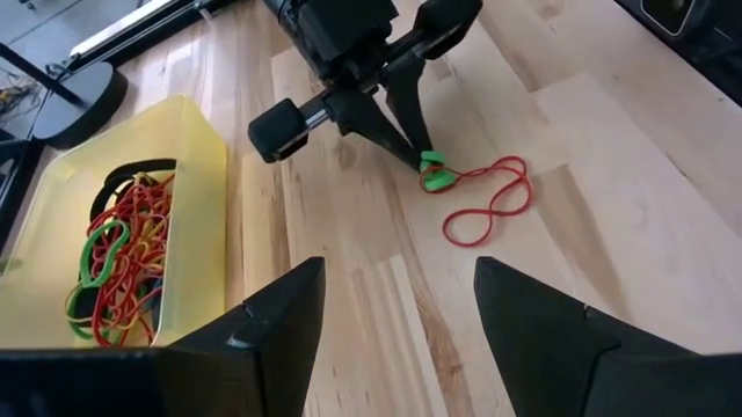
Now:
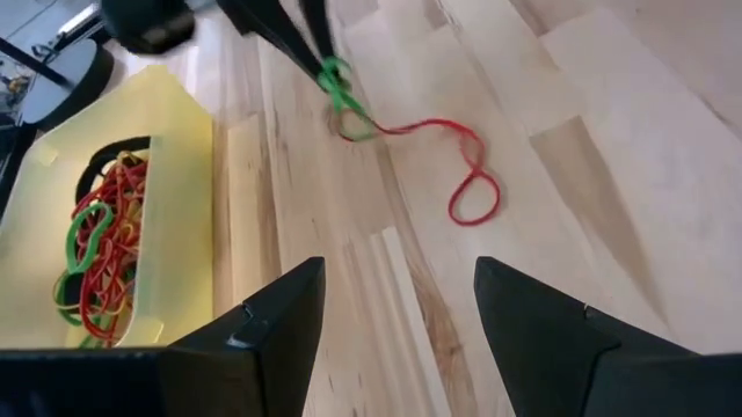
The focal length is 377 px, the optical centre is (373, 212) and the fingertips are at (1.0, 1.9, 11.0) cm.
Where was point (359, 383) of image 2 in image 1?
[367, 401]
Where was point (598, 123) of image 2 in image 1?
[582, 170]
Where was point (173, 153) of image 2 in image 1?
[193, 177]
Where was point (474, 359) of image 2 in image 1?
[473, 377]
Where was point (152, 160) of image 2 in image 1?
[177, 184]
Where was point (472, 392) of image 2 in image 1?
[471, 410]
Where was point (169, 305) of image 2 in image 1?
[188, 320]
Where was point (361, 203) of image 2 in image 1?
[370, 233]
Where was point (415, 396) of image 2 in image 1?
[419, 412]
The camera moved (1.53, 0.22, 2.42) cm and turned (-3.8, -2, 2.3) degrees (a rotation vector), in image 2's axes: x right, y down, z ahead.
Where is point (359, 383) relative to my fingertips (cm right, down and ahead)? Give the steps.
Same point in image 1: (367, 401)
Lens distortion: small
Without the rotation = (367, 401) rotated by (3.8, 2, -2.3) degrees = (387, 371)
Parallax in x = 387 - 359 = 28 px
Pixels from centre = 387 - 373 = 14 px
Depth = (focal length * move right - pixels from centre * move ahead) / parallax = (377 * 1.53 - 14 * 2.42) / 28 = (576.81 - 33.88) / 28 = 542.93 / 28 = 19.4 cm
Right of the camera = (x - centre x) * depth / focal length = (359 - 373) * 19.4 / 377 = -0.7 cm
Down from the camera = (y - centre y) * depth / focal length = (383 - 212) * 19.4 / 377 = 8.8 cm
Offset = (right, down, depth) - fingertips = (-0.7, 8.8, 19.4) - (1.0, 1.9, 11.0) = (-1.7, 6.9, 8.4) cm
Between the fingers? no
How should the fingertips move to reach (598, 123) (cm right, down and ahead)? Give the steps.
Same point in image 1: (582, 170)
Lens distortion: small, but the point shifts too little to triangulate reliably
Depth ≈ 20.5 cm
Right of the camera ≈ 12.4 cm
Down from the camera ≈ -4.9 cm
Offset = (right, down, depth) - fingertips = (12.4, -4.9, 20.5) - (1.0, 1.9, 11.0) = (11.4, -6.8, 9.5) cm
Between the fingers? no
